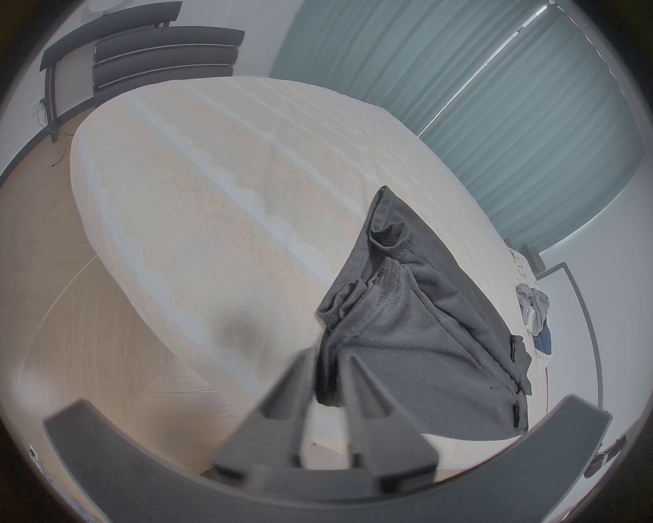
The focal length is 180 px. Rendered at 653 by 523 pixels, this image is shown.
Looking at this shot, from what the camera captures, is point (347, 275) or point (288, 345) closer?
point (288, 345)

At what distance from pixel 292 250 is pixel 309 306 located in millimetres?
35

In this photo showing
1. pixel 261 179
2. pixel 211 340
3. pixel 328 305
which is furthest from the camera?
pixel 261 179

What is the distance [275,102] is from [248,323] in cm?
31.6

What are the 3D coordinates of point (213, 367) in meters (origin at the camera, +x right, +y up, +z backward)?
(-0.053, -0.050, -0.068)

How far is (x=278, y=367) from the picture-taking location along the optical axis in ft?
0.251

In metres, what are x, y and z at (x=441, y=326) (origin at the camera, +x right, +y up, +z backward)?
(0.100, -0.055, -0.129)

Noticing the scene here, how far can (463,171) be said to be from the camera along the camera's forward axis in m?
1.153

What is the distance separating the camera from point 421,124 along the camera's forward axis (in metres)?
1.099

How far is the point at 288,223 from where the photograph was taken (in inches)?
4.53

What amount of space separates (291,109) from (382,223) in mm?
246

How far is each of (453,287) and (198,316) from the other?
0.199 meters

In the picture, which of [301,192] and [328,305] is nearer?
[328,305]

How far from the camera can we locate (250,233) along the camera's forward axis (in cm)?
9.8

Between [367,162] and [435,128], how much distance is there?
1.503 meters

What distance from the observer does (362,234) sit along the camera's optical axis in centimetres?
14.3

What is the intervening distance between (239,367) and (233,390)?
0.015 metres

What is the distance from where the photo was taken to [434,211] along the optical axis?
0.285 metres

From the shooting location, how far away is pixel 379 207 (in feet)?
0.528

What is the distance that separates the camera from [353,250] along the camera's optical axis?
5.16 inches

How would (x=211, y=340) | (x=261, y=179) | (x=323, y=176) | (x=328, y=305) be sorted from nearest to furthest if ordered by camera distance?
1. (x=211, y=340)
2. (x=328, y=305)
3. (x=261, y=179)
4. (x=323, y=176)

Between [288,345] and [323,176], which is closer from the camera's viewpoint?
[288,345]

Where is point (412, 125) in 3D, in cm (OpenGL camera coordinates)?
(72.8, 113.1, -114.2)
